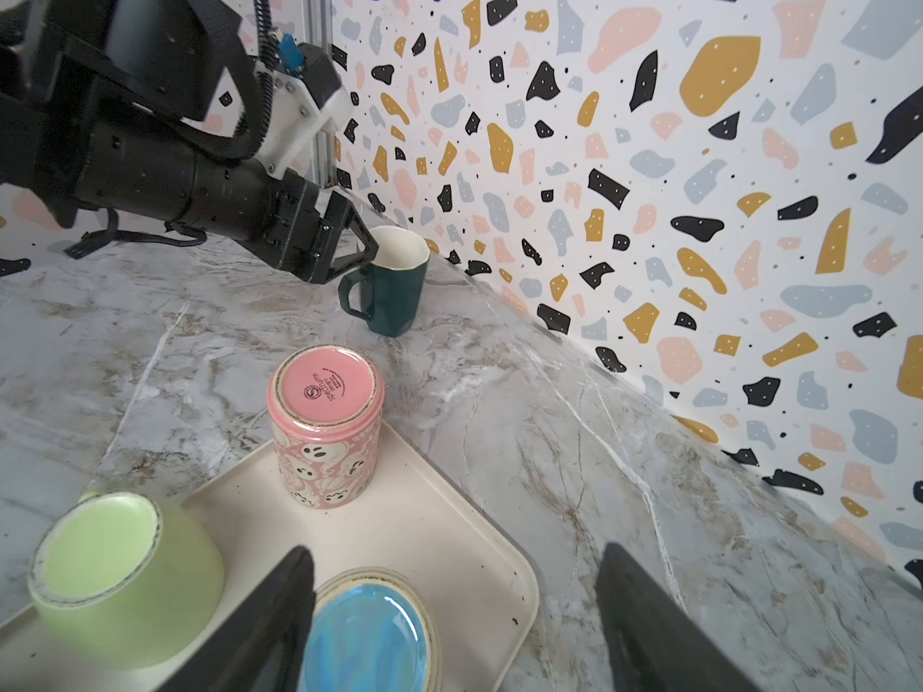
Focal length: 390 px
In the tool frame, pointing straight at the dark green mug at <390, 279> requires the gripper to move down.
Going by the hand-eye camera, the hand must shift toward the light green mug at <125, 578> down.
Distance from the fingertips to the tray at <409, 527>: 28 centimetres.
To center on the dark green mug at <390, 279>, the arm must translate left.
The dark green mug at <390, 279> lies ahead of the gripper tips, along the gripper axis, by 35 centimetres.
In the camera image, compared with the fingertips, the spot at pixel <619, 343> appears higher.
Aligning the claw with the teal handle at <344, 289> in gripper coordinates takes 12 centimetres left and 5 centimetres down.
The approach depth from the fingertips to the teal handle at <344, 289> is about 34 centimetres.
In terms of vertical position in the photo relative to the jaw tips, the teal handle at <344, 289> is further up.
